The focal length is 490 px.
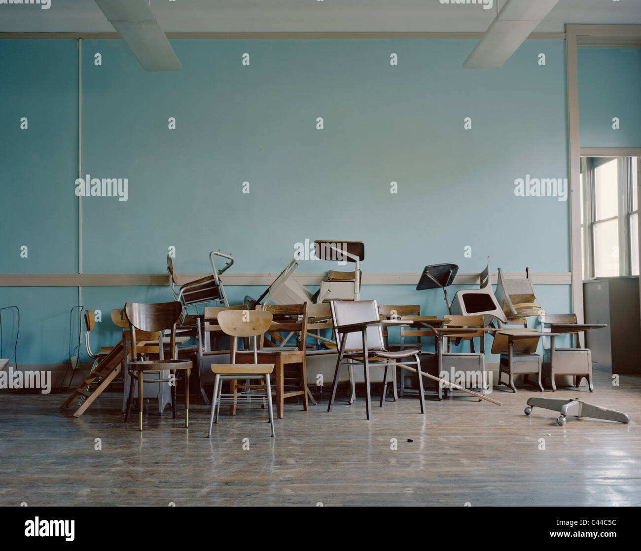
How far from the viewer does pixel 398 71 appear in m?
7.00

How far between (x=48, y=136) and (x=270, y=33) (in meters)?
3.41

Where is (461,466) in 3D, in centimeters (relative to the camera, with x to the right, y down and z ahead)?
(82, 111, 288)

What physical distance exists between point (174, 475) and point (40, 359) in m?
4.85

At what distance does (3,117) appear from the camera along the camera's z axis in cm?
684

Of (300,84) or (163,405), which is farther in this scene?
(300,84)

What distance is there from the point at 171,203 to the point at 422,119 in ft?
12.1

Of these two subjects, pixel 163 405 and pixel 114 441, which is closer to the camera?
pixel 114 441

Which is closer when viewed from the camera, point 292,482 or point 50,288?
point 292,482

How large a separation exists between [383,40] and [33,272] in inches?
229

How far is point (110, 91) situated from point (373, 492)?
654 centimetres

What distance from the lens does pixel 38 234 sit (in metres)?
6.75

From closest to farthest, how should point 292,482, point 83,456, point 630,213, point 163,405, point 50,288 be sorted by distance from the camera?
1. point 292,482
2. point 83,456
3. point 163,405
4. point 50,288
5. point 630,213

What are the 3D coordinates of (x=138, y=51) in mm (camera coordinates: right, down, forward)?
(-2036, -2508, 5531)

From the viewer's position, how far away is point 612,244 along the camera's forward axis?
9.34 metres

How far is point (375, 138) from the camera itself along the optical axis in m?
6.93

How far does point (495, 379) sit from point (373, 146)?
11.7ft

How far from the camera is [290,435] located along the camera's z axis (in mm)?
3699

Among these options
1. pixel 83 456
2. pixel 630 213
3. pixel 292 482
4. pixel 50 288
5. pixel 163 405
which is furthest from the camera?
pixel 630 213

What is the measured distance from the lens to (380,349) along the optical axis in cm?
476

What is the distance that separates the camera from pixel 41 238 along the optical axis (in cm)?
674

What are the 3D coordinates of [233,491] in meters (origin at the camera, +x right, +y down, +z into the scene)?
(-0.44, 1.09, 2.49)

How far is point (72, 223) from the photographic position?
6.77 metres
